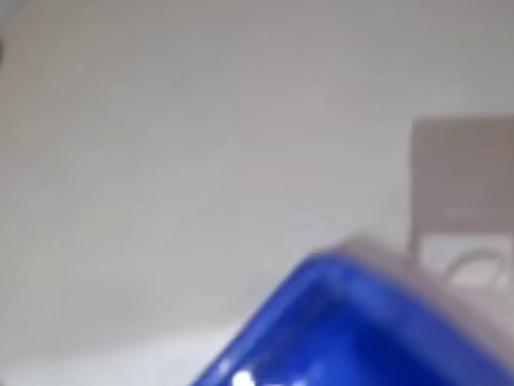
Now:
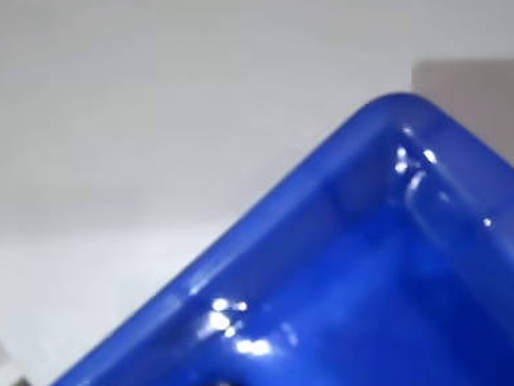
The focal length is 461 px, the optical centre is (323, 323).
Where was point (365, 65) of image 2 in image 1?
[327, 200]
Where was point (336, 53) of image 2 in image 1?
[303, 195]
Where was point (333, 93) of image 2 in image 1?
[306, 224]
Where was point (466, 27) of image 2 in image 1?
[397, 162]
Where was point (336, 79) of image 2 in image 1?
[306, 213]
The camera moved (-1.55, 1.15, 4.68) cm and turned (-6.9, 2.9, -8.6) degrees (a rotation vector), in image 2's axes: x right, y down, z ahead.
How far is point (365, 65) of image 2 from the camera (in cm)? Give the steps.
Same point in image 1: (327, 200)
Lens distortion: small
Without the rotation = (327, 200) rotated by (6.9, -2.9, 8.6) degrees = (327, 139)
Shift in y = 139 - 65 = 74 px
Pixels from centre = 139 - 323 = -184 px
Depth = (focal length * move down - pixels from centre * move ahead) / shift = (461 * 1.15 - (-184) * 4.68) / 74 = (530.15 - (-861.12)) / 74 = 1391.27 / 74 = 18.8 cm
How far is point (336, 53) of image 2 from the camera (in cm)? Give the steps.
Same point in image 1: (303, 195)
Lens distortion: small
Without the rotation = (303, 195) rotated by (6.9, -2.9, 8.6) degrees = (303, 129)
Shift in y = 129 - 53 = 76 px
Pixels from centre = 129 - 323 = -194 px
Depth = (focal length * move down - pixels from centre * move ahead) / shift = (461 * 1.15 - (-194) * 4.68) / 76 = (530.15 - (-907.92)) / 76 = 1438.07 / 76 = 18.9 cm
